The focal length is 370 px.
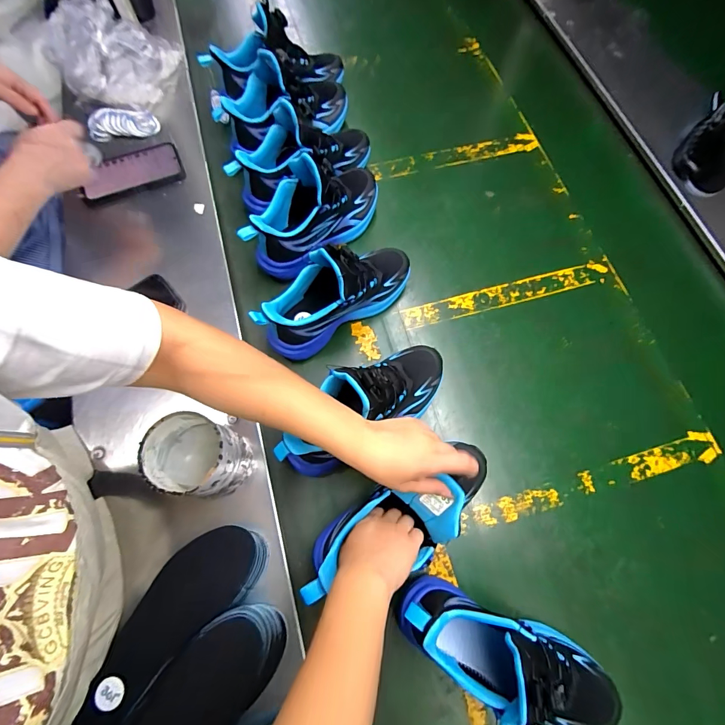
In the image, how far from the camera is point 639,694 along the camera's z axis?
0.417 metres

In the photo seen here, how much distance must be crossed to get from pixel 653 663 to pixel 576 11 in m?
1.171

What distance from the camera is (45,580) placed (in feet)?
0.716

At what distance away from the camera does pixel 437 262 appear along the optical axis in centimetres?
61.0

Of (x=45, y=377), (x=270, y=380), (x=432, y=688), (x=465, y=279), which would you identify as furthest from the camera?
(x=465, y=279)

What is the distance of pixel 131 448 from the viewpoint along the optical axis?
49.5 cm

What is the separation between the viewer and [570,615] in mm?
441

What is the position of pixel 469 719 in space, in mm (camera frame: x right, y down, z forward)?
(120, 401, 414)

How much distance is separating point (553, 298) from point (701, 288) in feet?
0.832

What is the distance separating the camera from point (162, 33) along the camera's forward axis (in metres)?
0.742

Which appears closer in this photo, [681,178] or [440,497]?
[440,497]

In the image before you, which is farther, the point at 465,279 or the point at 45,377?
the point at 465,279

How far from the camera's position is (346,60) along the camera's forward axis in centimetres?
80.0

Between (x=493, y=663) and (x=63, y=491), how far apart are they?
17.42 inches

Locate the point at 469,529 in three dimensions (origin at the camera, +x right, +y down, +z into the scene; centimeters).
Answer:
(14.0, 21.9, 48.4)

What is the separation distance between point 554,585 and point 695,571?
0.607 ft

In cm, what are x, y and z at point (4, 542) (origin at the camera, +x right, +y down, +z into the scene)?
(-19.7, 9.9, 20.3)

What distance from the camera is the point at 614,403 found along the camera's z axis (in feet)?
1.751

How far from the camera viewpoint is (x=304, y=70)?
0.679 metres

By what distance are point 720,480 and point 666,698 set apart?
277 mm

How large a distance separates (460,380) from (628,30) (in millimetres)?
847

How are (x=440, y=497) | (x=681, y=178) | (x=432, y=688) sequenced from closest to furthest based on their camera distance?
(x=440, y=497) < (x=432, y=688) < (x=681, y=178)

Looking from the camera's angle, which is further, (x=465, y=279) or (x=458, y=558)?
(x=465, y=279)
